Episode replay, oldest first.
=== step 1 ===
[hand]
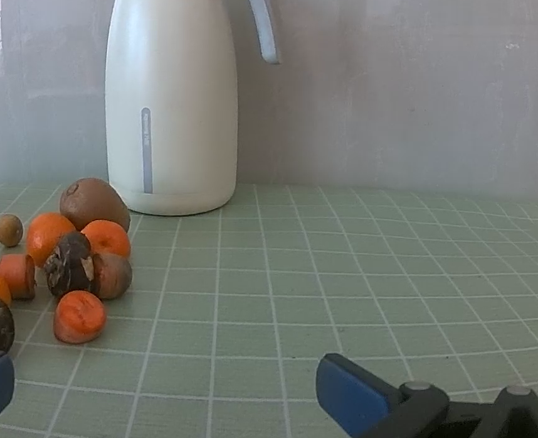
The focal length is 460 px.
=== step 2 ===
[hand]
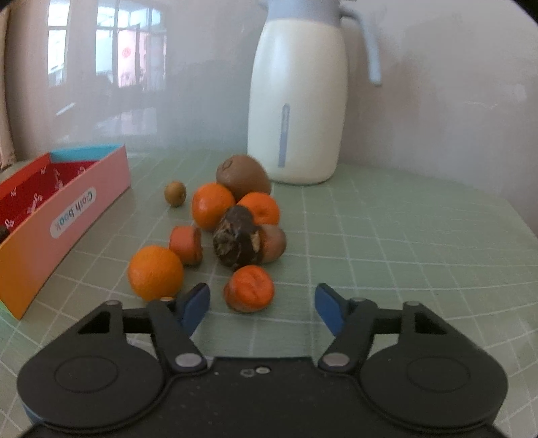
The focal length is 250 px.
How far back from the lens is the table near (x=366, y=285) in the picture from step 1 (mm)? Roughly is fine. 332 mm.
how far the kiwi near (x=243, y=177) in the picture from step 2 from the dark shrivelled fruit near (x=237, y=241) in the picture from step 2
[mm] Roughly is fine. 79 mm.
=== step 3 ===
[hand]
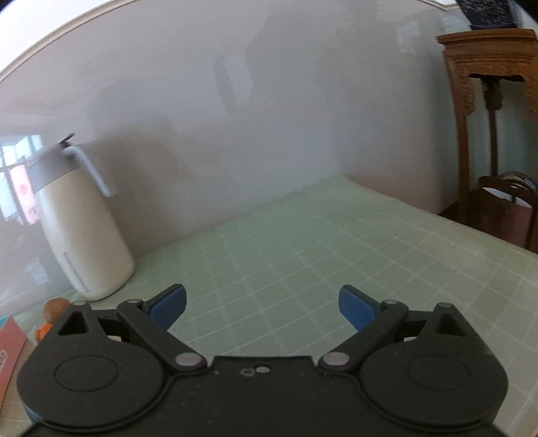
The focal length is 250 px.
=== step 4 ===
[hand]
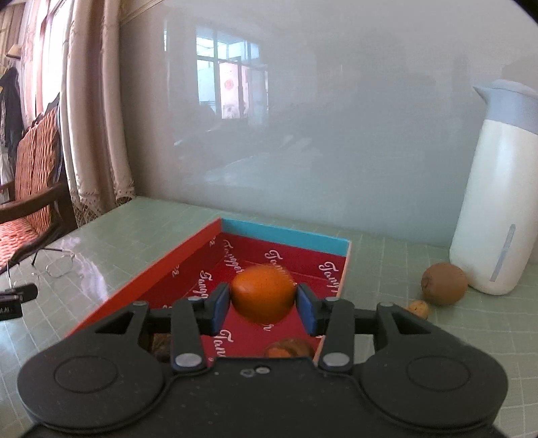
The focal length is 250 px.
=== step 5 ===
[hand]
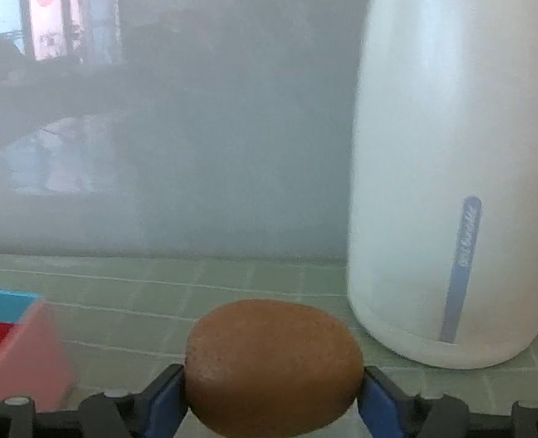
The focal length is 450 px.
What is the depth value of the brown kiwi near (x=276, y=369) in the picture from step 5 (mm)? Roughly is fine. 107 mm.
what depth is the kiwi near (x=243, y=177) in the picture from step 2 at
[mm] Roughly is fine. 223 mm.
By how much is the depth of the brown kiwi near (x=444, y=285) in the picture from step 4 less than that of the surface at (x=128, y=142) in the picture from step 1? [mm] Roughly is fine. 191 mm.
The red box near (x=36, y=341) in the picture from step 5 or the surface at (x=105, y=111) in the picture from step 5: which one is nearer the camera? The red box near (x=36, y=341) in the picture from step 5.
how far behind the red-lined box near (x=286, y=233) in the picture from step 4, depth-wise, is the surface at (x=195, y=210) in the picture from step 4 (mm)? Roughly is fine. 196 mm.
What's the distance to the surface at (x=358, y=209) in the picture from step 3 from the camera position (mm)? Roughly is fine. 371 mm.
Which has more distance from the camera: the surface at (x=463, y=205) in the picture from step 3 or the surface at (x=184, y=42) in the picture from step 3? The surface at (x=463, y=205) in the picture from step 3.
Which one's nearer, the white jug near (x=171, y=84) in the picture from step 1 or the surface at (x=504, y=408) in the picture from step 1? The surface at (x=504, y=408) in the picture from step 1.
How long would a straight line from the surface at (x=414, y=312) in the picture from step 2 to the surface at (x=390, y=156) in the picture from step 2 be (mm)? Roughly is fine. 393 mm.
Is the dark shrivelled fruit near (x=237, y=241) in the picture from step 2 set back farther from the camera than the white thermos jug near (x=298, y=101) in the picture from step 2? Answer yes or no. No.
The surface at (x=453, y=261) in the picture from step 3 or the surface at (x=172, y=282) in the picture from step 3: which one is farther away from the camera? The surface at (x=172, y=282) in the picture from step 3.
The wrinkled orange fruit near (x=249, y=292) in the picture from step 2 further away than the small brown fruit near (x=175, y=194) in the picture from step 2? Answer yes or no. No.
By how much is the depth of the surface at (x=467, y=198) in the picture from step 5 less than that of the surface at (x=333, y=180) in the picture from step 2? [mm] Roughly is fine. 148 mm.
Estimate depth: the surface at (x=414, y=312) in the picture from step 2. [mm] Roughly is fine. 77 mm.
